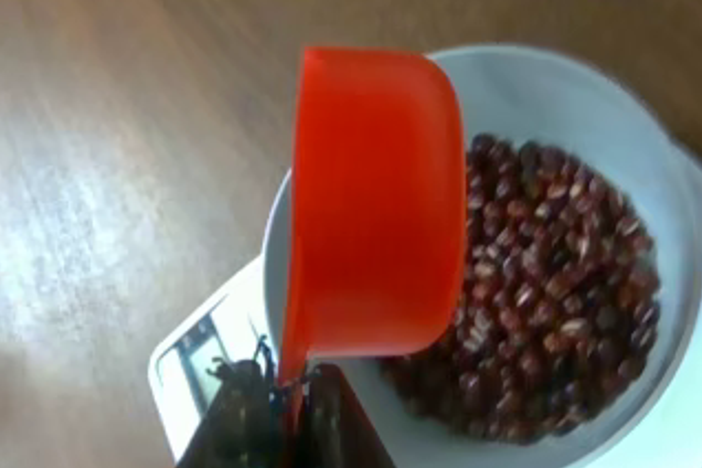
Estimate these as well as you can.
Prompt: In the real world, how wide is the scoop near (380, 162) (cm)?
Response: 2.7

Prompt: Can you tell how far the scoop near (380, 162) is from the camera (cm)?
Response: 11.1

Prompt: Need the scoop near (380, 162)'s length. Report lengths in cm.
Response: 5.1

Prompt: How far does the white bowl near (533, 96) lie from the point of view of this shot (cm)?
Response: 21.2

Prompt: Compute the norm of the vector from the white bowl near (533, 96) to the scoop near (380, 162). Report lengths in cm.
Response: 11.6

